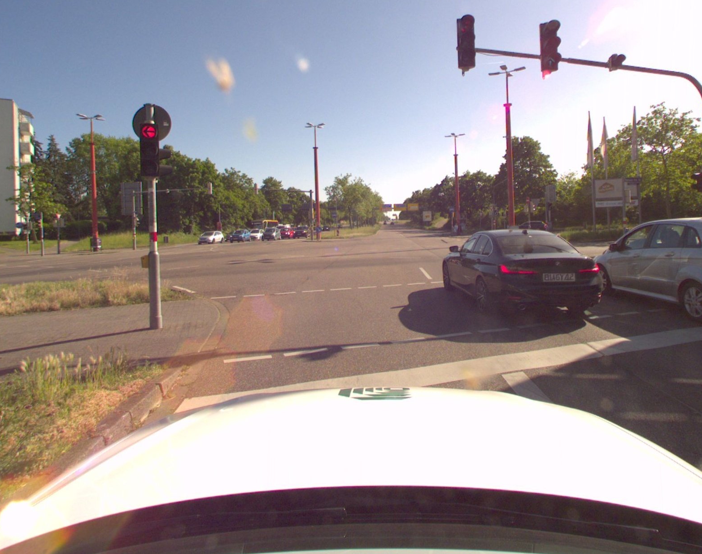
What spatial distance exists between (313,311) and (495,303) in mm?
3220

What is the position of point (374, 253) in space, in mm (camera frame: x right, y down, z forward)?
(1347, -1283, 23101)

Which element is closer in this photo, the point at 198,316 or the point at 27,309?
the point at 198,316

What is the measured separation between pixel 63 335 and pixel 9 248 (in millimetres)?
51758

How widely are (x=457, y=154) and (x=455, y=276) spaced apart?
47.1 metres

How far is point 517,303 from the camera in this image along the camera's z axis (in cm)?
642

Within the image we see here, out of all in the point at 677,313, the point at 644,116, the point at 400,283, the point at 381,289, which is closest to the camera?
the point at 677,313

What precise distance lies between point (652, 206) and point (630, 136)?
133ft

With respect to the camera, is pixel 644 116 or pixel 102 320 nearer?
pixel 102 320

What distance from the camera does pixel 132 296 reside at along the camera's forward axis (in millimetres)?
10023

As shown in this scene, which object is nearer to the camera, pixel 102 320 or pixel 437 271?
pixel 102 320

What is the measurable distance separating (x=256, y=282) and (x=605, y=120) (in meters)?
35.1

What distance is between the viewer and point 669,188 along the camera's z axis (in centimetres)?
3528

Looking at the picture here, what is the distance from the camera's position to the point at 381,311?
8.11 meters

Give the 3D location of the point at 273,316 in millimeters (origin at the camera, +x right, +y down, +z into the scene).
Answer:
(-1320, 655, 7810)

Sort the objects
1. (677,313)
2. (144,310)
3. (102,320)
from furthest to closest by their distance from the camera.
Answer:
(144,310) > (102,320) > (677,313)

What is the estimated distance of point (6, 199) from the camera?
161ft

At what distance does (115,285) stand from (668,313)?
1095 cm

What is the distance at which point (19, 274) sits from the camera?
18570mm

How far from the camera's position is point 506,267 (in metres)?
6.53

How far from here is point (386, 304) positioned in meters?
8.67

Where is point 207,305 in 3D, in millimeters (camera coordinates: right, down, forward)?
(-2916, 535, 9209)

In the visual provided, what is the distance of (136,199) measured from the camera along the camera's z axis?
139 ft
